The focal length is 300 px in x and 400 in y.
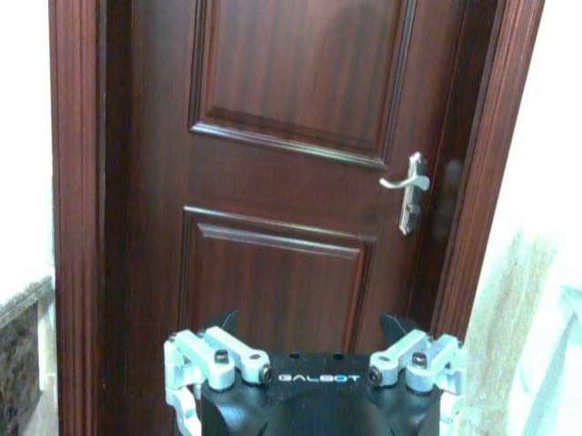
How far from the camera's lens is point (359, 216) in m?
0.659

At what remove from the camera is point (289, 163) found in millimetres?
622

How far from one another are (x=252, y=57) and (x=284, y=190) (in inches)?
8.16

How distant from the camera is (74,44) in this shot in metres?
0.449

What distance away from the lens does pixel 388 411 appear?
10.7 centimetres

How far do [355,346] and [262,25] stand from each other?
57.2cm

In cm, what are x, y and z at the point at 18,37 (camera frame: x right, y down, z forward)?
(-41.6, -21.0, 45.1)

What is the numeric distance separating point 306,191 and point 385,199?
180mm

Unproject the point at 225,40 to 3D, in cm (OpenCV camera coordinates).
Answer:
(-13.0, -26.3, 56.7)

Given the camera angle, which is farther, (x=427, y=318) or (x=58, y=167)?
(x=427, y=318)

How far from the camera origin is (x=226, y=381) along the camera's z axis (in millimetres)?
123

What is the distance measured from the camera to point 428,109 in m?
0.636

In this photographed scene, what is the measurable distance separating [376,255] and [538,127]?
36.1cm

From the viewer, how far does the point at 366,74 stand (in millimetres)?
608

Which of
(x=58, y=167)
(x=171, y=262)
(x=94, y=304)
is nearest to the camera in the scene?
(x=58, y=167)

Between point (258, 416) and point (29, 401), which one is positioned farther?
point (29, 401)

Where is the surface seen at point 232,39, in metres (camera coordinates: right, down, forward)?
(-0.118, -0.265, 0.569)

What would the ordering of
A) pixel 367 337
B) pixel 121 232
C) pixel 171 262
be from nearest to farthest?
pixel 121 232
pixel 171 262
pixel 367 337

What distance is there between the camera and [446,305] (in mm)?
598

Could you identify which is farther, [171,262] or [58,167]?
[171,262]

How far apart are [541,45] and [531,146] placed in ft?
0.445

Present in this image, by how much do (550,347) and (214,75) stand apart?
850 mm

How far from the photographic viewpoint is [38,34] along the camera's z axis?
45.4cm
